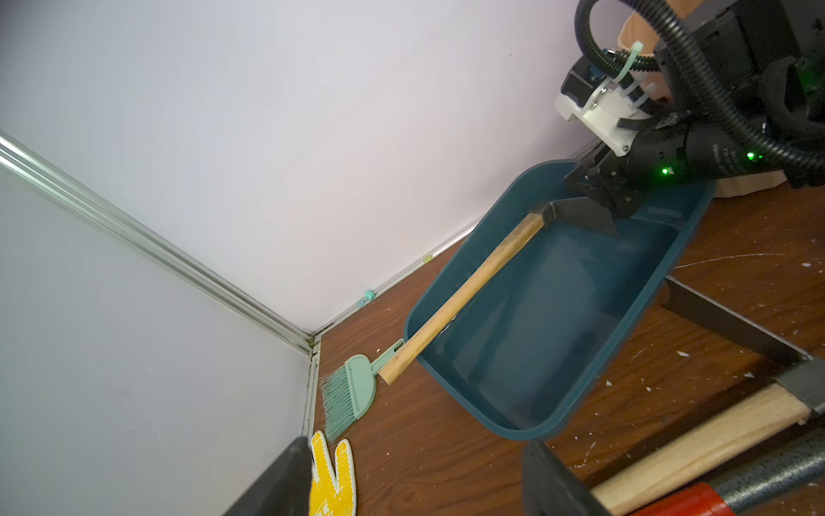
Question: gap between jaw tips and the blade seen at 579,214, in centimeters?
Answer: 41

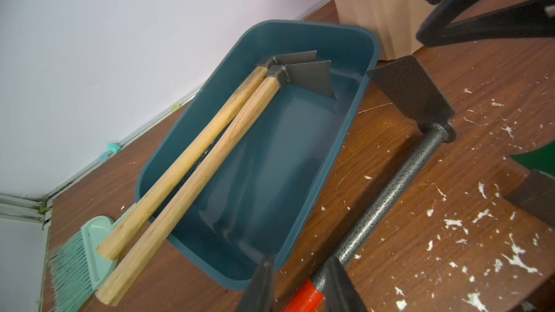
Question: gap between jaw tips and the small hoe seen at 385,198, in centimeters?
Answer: 17

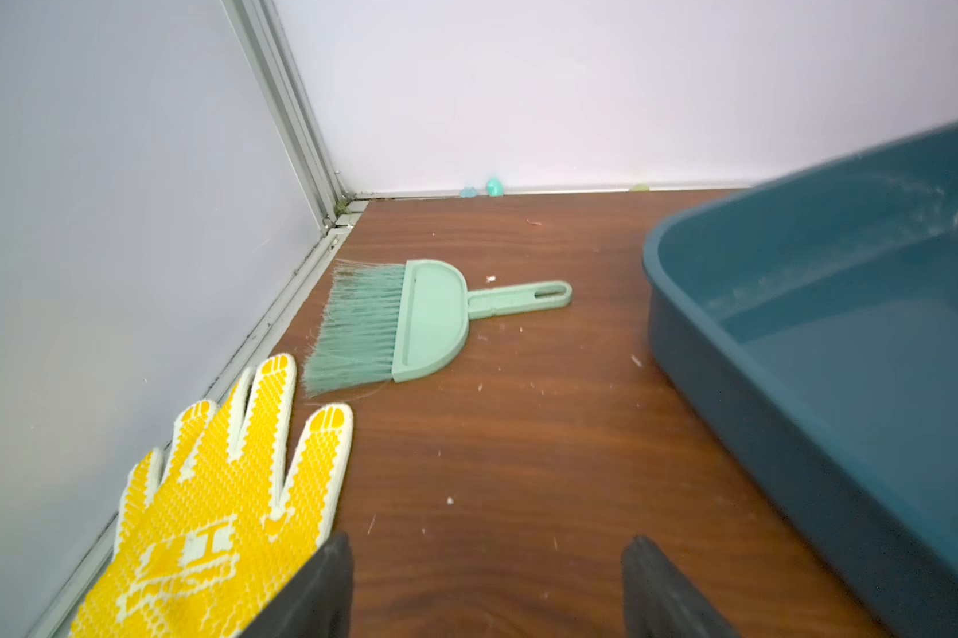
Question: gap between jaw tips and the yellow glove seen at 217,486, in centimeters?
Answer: 20

